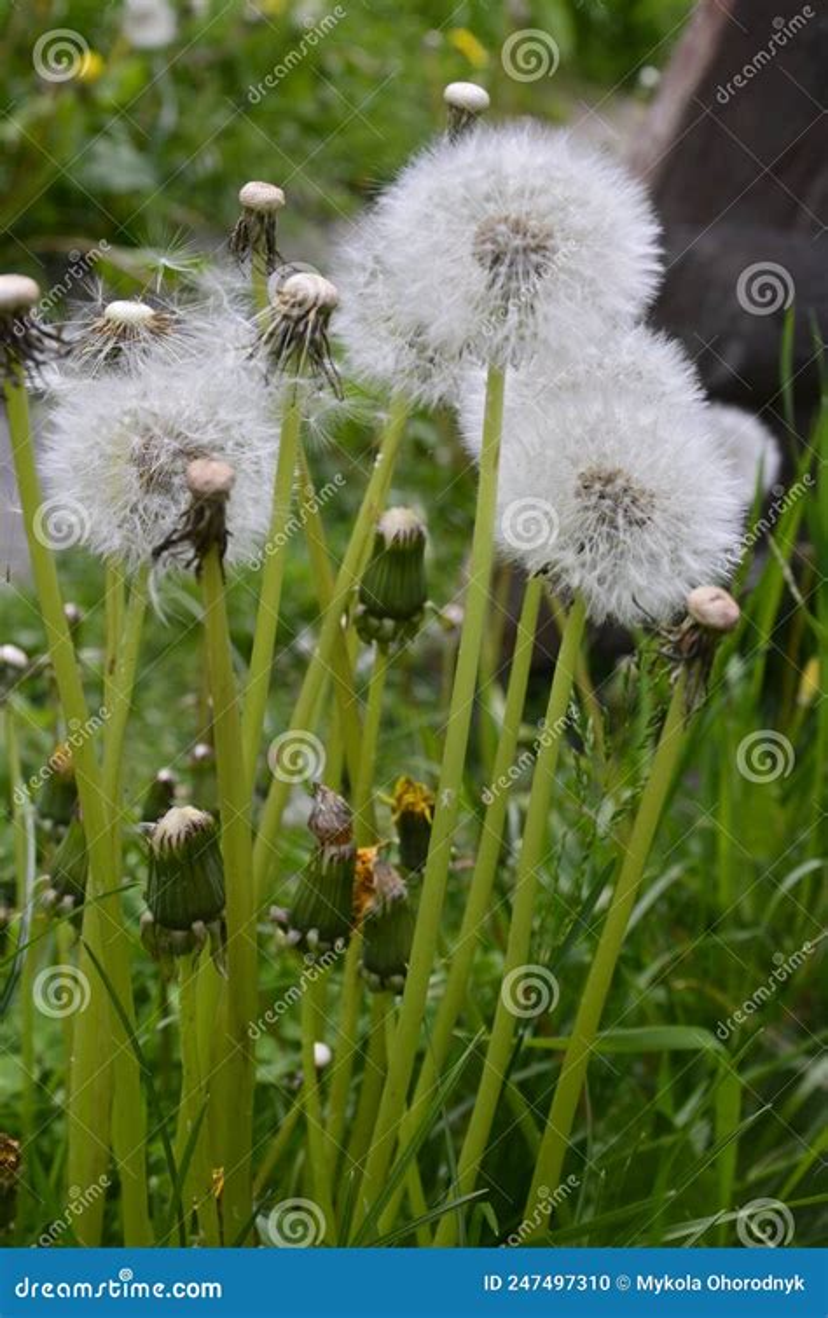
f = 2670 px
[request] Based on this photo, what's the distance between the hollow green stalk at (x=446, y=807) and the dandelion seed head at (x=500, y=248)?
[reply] I get 79 mm.
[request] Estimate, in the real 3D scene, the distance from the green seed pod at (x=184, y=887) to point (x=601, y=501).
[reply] Straight line: 80 mm.
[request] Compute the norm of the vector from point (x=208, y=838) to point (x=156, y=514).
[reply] The distance is about 46 mm.
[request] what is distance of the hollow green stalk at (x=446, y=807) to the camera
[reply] I'd estimate 381 mm.
